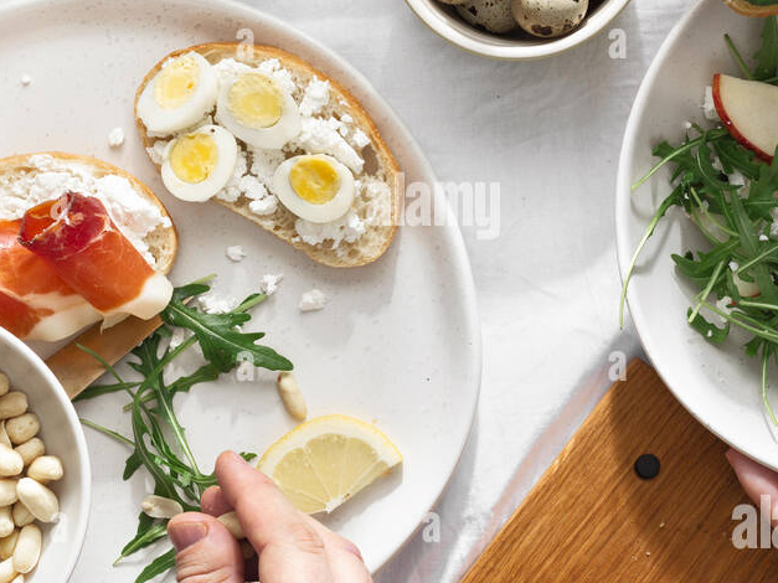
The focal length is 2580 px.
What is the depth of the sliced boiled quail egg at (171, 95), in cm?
101.6
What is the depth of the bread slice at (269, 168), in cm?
102.8
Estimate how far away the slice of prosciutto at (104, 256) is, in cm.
99.6
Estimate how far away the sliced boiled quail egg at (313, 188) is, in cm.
101.1
